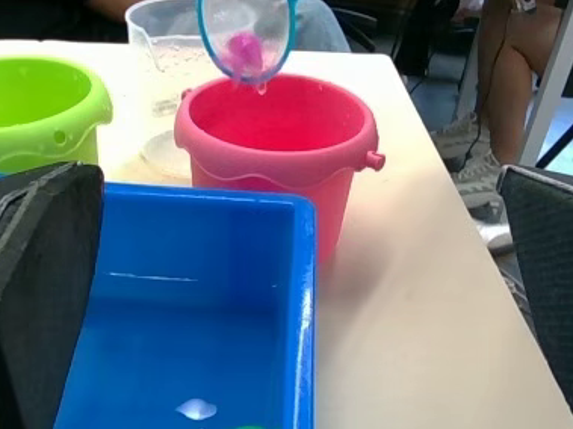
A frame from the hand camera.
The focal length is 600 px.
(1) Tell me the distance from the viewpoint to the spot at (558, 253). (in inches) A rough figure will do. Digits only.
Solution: 3
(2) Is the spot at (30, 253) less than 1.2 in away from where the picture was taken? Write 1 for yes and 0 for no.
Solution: 0
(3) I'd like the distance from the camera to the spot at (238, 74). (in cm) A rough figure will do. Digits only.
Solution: 37
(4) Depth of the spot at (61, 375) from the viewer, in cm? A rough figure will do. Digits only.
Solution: 8
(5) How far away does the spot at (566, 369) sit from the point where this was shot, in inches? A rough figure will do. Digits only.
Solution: 3
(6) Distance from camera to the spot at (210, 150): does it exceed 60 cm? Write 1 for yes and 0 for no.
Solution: 0
